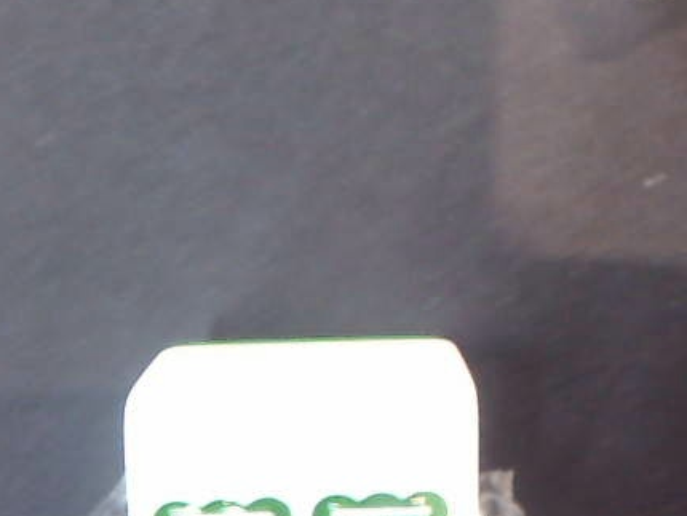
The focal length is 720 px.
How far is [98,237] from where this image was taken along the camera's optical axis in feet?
0.38

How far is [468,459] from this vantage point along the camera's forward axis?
0.311 ft

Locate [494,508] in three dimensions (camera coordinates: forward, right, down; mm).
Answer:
(89, 18, 30)

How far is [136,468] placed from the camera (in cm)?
9.6

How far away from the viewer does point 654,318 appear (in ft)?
0.35

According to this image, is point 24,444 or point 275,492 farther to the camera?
point 24,444

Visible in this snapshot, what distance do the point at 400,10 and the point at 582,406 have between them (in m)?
0.07

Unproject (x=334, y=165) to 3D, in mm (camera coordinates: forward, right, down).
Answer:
(109, -1, -14)

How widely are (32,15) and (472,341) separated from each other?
3.27 inches

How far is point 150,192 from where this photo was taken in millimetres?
114

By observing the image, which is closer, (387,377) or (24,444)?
(387,377)

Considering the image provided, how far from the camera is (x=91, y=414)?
12.1 centimetres

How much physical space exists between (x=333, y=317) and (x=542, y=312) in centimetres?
3.2

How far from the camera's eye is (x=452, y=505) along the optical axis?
0.312 feet

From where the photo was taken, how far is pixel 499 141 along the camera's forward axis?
105 millimetres

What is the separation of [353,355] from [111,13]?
63 millimetres

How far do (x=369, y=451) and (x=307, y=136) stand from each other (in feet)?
0.15

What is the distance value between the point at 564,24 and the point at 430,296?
0.146 ft

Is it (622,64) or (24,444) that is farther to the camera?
(24,444)

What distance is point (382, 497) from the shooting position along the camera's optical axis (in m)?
0.10

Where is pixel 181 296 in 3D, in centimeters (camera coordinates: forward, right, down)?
(11.6, -2.5, 0.6)
